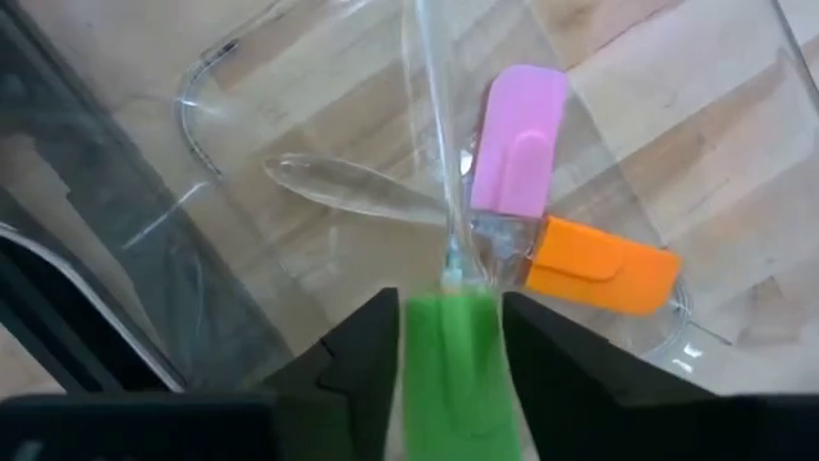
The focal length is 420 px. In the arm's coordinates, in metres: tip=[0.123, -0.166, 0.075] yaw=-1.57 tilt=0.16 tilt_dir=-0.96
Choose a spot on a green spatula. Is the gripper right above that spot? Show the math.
Green spatula: at (454, 365)
Spot straight below the gripper: (451, 306)
Gap right in the picture ≈ -0.001 m
Gap up in the picture ≈ -0.011 m
Picture right, in the arm's axes = (cos(yaw), sin(yaw)) = (cos(-1.57), sin(-1.57)) = (0.001, -1.000)
Picture up, in the arm's axes = (-sin(yaw), cos(yaw)) = (1.000, 0.001)
Move = gap right × picture right + gap up × picture up = -0.001 × (0.001, -1.000) + (-0.011) × (1.000, 0.001) = (-0.011, 0.001) m
New position = tip + move = (0.123, -0.166) + (-0.011, 0.001) = (0.112, -0.165) m
Length of the move = √((-0.011)² + 0.001²) = 0.011 m
Lined up (within 0.02 m)? 0.011 < 0.02, so yes
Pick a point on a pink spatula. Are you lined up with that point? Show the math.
Pink spatula: at (518, 141)
Spot straight below the gripper: (451, 306)
Gap right in the picture ≈ 0.044 m
Gap up in the picture ≈ 0.040 m
Picture right, in the arm's axes = (cos(yaw), sin(yaw)) = (cos(-1.57), sin(-1.57)) = (0.001, -1.000)
Picture up, in the arm's axes = (-sin(yaw), cos(yaw)) = (1.000, 0.001)
Move = gap right × picture right + gap up × picture up = 0.044 × (0.001, -1.000) + 0.040 × (1.000, 0.001) = (0.040, -0.044) m
New position = tip + move = (0.123, -0.166) + (0.040, -0.044) = (0.163, -0.210) m
Length of the move = √(0.040² + (-0.044)²) = 0.059 m
Lined up (within 0.02 m)? 0.059 ≥ 0.02, so no
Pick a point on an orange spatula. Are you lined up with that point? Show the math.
Orange spatula: at (603, 261)
Spot straight below the gripper: (451, 306)
Gap right in the picture ≈ 0.081 m
Gap up in the picture ≈ -0.012 m (as if seen from straight overhead; perspective puts the point's pixel above the landing spot)
Picture right, in the arm's axes = (cos(yaw), sin(yaw)) = (cos(-1.57), sin(-1.57)) = (0.001, -1.000)
Picture up, in the arm's axes = (-sin(yaw), cos(yaw)) = (1.000, 0.001)
Move = gap right × picture right + gap up × picture up = 0.081 × (0.001, -1.000) + (-0.012) × (1.000, 0.001) = (-0.012, -0.081) m
New position = tip + move = (0.123, -0.166) + (-0.012, -0.081) = (0.111, -0.247) m
Length of the move = √((-0.012)² + (-0.081)²) = 0.082 m
Lined up (within 0.02 m)? 0.082 ≥ 0.02, so no
